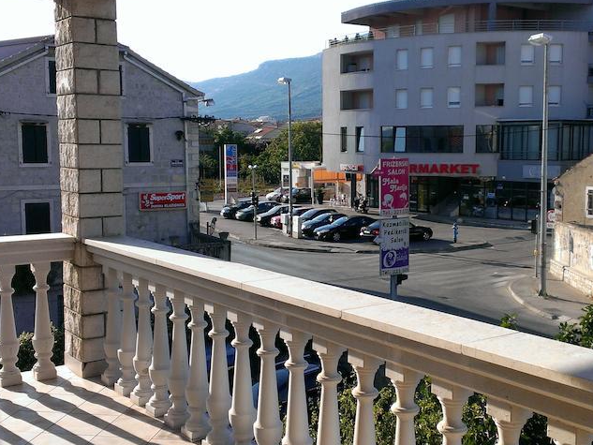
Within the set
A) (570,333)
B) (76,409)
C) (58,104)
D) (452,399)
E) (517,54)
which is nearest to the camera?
(452,399)

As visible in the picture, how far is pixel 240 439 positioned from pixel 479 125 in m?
43.8

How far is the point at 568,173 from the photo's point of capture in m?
29.3

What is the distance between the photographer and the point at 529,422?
189 inches

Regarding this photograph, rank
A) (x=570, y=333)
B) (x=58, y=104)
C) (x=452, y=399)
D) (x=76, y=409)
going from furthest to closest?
(x=570, y=333) > (x=58, y=104) > (x=76, y=409) > (x=452, y=399)

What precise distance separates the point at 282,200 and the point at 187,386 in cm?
5181

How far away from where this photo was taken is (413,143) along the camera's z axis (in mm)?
47895

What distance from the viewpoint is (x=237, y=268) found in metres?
4.00

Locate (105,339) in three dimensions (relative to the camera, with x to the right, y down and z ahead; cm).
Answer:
(-135, 83, 552)

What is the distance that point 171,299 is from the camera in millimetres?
4352

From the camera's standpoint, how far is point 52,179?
2528cm

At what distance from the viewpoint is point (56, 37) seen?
5818mm

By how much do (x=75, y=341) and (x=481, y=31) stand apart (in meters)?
43.3

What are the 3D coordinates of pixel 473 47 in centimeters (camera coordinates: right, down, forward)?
(1045, -1034, 4503)

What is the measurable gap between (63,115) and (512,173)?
136 ft

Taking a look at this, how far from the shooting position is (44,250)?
5.63 m

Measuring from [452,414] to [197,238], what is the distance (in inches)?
1018

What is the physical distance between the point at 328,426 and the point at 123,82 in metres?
22.9

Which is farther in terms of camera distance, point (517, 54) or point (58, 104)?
point (517, 54)

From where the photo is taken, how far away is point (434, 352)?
2.54 metres

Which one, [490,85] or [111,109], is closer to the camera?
[111,109]

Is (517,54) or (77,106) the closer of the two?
(77,106)

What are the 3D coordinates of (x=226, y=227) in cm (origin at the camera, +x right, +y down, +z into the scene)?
(-416, 28, 4604)
